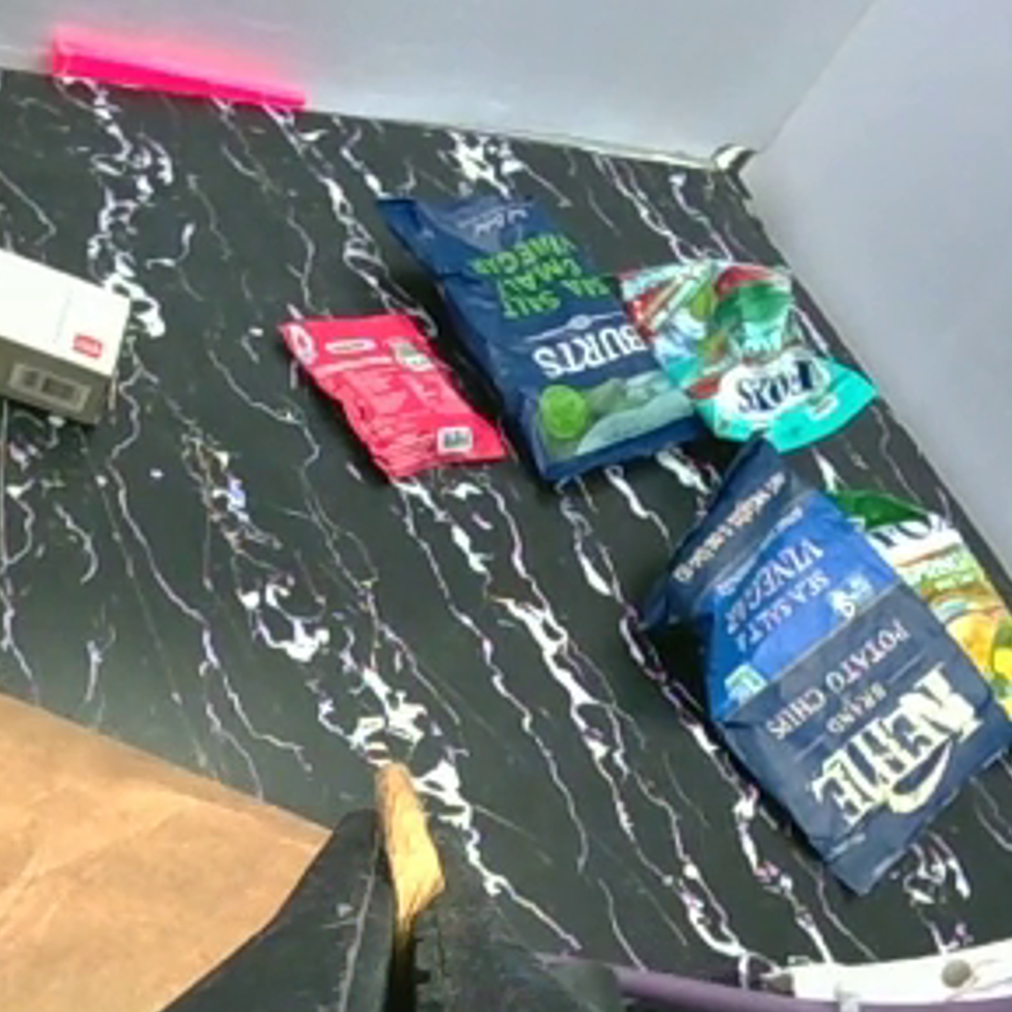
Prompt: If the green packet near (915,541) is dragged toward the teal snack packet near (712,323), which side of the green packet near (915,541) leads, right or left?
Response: Left

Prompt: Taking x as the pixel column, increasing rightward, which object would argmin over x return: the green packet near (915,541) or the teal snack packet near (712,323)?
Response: The teal snack packet

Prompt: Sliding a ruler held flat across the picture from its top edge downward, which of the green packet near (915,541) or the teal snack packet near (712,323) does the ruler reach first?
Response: The teal snack packet

